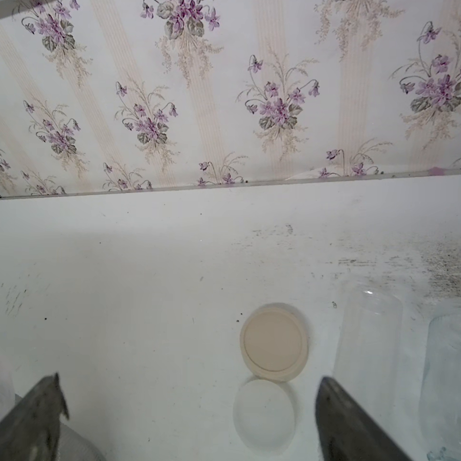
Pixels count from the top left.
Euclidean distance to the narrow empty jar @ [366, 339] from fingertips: 36.2 centimetres
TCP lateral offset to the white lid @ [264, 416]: 8.5 centimetres right
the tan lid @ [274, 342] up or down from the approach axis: down
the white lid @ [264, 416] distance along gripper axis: 16.2 centimetres
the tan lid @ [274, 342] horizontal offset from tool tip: 10.6 centimetres right
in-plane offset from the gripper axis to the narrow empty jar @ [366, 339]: 20.9 centimetres right, 20.5 centimetres down
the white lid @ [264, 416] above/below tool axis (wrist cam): 25.9 centimetres down
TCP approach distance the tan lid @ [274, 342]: 22.5 centimetres
